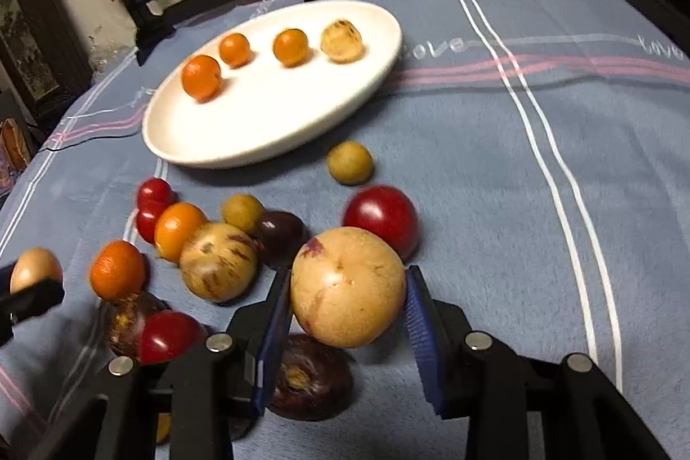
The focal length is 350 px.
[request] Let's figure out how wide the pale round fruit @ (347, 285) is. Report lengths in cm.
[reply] 3.6
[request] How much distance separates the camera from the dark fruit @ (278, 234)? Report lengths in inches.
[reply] 6.9
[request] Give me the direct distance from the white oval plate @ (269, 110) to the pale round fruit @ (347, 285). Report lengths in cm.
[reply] 22.2
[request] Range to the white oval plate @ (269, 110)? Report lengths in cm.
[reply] 28.7
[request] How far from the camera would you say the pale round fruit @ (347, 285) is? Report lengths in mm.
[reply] 99
